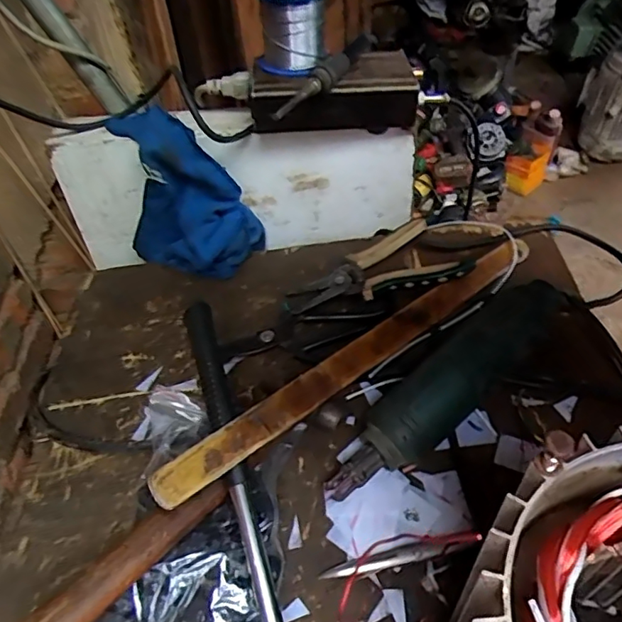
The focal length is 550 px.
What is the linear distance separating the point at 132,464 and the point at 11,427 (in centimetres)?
30.8

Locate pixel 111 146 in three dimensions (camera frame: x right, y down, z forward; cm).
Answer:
(-17.5, -14.4, 47.7)

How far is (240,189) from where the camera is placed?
1.684 ft

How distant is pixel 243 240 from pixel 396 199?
158 millimetres

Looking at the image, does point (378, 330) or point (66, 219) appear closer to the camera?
point (378, 330)

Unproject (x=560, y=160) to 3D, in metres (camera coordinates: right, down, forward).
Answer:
(0.715, -0.430, 1.561)

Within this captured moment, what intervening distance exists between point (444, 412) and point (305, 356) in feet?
0.43

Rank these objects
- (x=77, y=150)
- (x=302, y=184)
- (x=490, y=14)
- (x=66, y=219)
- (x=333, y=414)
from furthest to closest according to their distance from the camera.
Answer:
(x=490, y=14), (x=66, y=219), (x=302, y=184), (x=77, y=150), (x=333, y=414)

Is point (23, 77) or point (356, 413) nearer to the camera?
point (356, 413)

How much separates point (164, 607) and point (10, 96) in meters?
0.49

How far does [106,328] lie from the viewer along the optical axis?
482mm

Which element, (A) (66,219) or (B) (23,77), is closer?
(B) (23,77)

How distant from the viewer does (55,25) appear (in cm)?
41.2

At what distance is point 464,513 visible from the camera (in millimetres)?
370

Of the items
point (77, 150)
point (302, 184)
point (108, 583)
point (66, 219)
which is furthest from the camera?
point (66, 219)

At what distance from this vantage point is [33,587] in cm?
34.2

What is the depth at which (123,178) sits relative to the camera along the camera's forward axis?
0.50 meters

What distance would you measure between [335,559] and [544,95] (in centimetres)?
177.0

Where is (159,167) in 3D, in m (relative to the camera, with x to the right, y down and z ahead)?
(-0.131, -0.124, 0.471)

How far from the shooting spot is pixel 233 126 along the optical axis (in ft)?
1.64

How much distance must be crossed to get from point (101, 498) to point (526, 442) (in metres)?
0.31

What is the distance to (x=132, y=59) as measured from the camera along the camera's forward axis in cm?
58.5

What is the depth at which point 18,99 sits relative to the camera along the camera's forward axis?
524 mm
